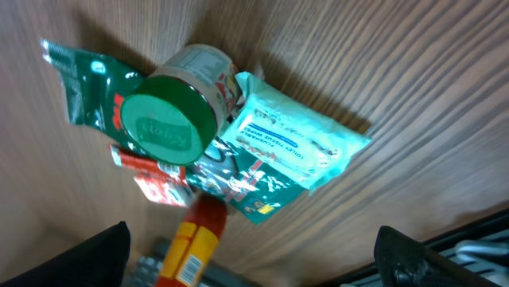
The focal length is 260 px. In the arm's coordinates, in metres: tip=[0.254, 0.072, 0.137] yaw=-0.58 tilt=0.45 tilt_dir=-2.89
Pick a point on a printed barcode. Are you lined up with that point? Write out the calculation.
Printed barcode: at (188, 275)
Where the gripper would land: (313, 62)
Error right in the image ~ -0.097 m
Error up in the image ~ -0.243 m
Image right, in the arm's axes = (cos(yaw), sin(yaw)) = (cos(-0.58), sin(-0.58)) = (0.836, -0.548)
Image up, in the arm's axes = (-sin(yaw), cos(yaw)) = (0.548, 0.836)
Move = error right * image right + error up * image up = -0.097 * (0.836, -0.548) + (-0.243) * (0.548, 0.836) = (-0.214, -0.150) m
Goal = tip + move = (0.254, 0.072) + (-0.214, -0.150) = (0.040, -0.078) m
Length of the move = sqrt((-0.214)**2 + (-0.150)**2) = 0.261 m
Lined up (within 0.02 m)? 0.261 >= 0.02, so no
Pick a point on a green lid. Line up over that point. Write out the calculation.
Green lid: at (167, 115)
Where the gripper would land: (313, 62)
Error right in the image ~ -0.083 m
Error up in the image ~ -0.014 m
Image right, in the arm's axes = (cos(yaw), sin(yaw)) = (cos(-0.58), sin(-0.58)) = (0.836, -0.548)
Image up, in the arm's axes = (-sin(yaw), cos(yaw)) = (0.548, 0.836)
Move = error right * image right + error up * image up = -0.083 * (0.836, -0.548) + (-0.014) * (0.548, 0.836) = (-0.077, 0.034) m
Goal = tip + move = (0.254, 0.072) + (-0.077, 0.034) = (0.177, 0.106) m
Length of the move = sqrt((-0.077)**2 + 0.034**2) = 0.084 m
Lined up to begin with (within 0.02 m)? 0.084 >= 0.02, so no
